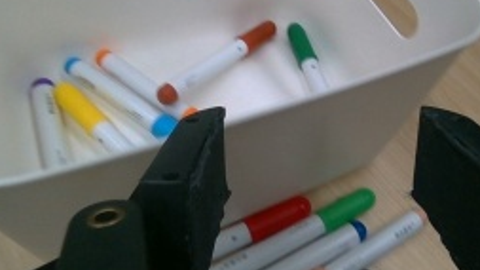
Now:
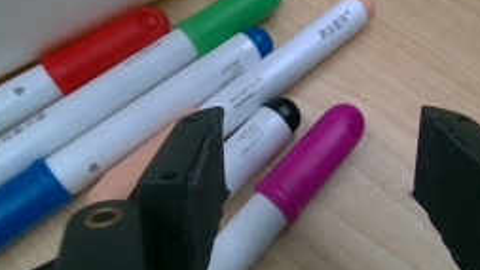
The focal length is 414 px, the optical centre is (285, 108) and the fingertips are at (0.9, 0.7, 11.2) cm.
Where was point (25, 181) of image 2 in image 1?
out of view
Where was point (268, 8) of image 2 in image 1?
[366, 208]
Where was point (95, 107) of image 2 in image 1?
[270, 254]
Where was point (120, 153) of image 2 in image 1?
out of view
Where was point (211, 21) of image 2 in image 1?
[335, 213]
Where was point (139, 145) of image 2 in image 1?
out of view
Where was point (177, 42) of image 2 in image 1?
[315, 222]
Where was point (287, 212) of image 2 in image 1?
out of view
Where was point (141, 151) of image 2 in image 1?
out of view
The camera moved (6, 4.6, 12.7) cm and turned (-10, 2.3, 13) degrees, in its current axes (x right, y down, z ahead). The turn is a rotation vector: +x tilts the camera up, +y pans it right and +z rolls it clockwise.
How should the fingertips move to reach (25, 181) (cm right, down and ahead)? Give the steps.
Same point in image 1: out of view, so can't triangulate
Depth ≈ 12.5 cm
Right of the camera = (x - centre x) · depth / focal length = (25 - 285) · 12.5 / 414 = -7.9 cm
Down from the camera = (y - centre y) · depth / focal length = (181 - 108) · 12.5 / 414 = 2.2 cm
From the fingertips = (right, down, depth) - fingertips = (-7.9, 2.2, 12.5) - (0.9, 0.7, 11.2) = (-8.8, 1.5, 1.3) cm
Between the fingers? no
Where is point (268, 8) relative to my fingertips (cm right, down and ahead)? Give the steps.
Same point in image 1: (366, 208)
Lens distortion: small
Corrected for the turn = (366, 208) rotated by (10, -2.3, -13) degrees = (359, 116)
Shift in y = 116 - 8 = 108 px
Pixels from centre = 116 - 108 = 8 px
Depth = (focal length · move down - pixels from centre · move ahead) / shift = (414 · 4.6 - 8 · 12.7) / 108 = (1904.4 - 101.6) / 108 = 1802.8 / 108 = 16.7 cm
Right of the camera = (x - centre x) · depth / focal length = (268 - 285) · 16.7 / 414 = -0.7 cm
Down from the camera = (y - centre y) · depth / focal length = (8 - 108) · 16.7 / 414 = -4.0 cm
From the fingertips = (right, down, depth) - fingertips = (-0.7, -4.0, 16.7) - (0.9, 0.7, 11.2) = (-1.6, -4.7, 5.5) cm
Between the fingers? no
